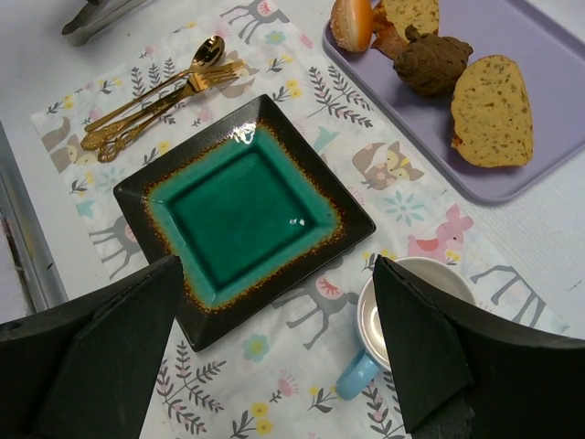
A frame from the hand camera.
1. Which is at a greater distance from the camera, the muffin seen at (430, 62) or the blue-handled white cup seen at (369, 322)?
muffin
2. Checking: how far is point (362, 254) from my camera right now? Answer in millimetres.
360
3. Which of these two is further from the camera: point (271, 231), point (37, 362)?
point (271, 231)
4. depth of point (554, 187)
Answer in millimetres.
362
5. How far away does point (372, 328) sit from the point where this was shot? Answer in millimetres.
248
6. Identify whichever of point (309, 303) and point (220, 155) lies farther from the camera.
point (220, 155)
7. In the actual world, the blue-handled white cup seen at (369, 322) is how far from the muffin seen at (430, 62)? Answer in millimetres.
265
